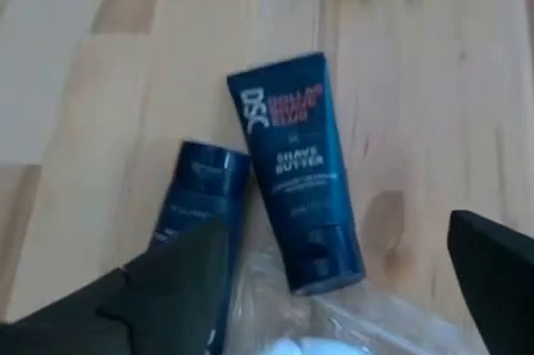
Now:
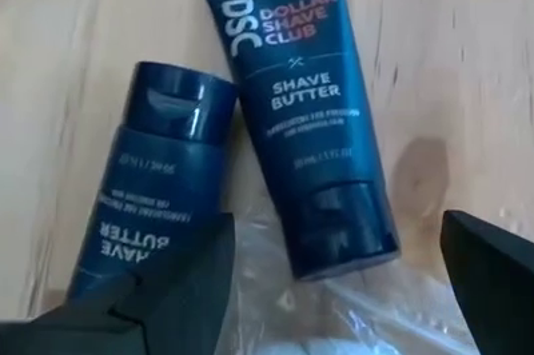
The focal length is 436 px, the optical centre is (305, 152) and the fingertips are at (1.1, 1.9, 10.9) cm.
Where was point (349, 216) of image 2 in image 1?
[329, 249]
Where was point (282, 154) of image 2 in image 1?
[283, 205]
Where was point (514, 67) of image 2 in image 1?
[453, 140]
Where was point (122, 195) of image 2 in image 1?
[172, 233]
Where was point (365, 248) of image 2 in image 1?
[339, 272]
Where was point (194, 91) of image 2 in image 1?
[221, 162]
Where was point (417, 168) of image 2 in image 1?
[382, 216]
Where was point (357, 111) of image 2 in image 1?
[335, 175]
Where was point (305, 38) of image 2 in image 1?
[299, 120]
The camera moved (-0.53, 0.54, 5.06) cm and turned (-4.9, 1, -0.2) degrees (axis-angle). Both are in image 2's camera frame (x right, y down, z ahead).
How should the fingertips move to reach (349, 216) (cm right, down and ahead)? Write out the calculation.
Same point in image 1: (329, 249)
Lens distortion: small
Corrected for the turn = (329, 249) rotated by (4.9, -1, 0.2) degrees = (321, 211)
Disparity in x = 321 - 349 = -28 px
Pixels from centre = 321 - 305 = 16 px
Depth = (focal length * move right - pixels from centre * move ahead) / disparity = (436 * (-0.53) - 16 * 5.06) / (-28) = (-231.08 - 80.96) / (-28) = -312.04 / (-28) = 11.1 cm
Right of the camera = (x - centre x) * depth / focal length = (349 - 305) * 11.1 / 436 = 1.1 cm
Down from the camera = (y - centre y) * depth / focal length = (216 - 152) * 11.1 / 436 = 1.6 cm
From the fingertips = (right, down, depth) - fingertips = (1.1, 1.6, 11.1) - (1.1, 1.9, 10.9) = (0.0, -0.3, 0.2) cm
Between the fingers? yes
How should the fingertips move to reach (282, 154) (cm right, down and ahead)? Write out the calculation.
Same point in image 1: (283, 205)
Lens distortion: small, but the shift is too small to rely on once the turn is undone
Estimated depth ≈ 11.3 cm
Right of the camera = (x - centre x) * depth / focal length = (282 - 305) * 11.3 / 436 = -0.6 cm
Down from the camera = (y - centre y) * depth / focal length = (154 - 152) * 11.3 / 436 = 0.1 cm
From the fingertips = (right, down, depth) - fingertips = (-0.6, 0.1, 11.3) - (1.1, 1.9, 10.9) = (-1.7, -1.8, 0.4) cm
Between the fingers? maybe
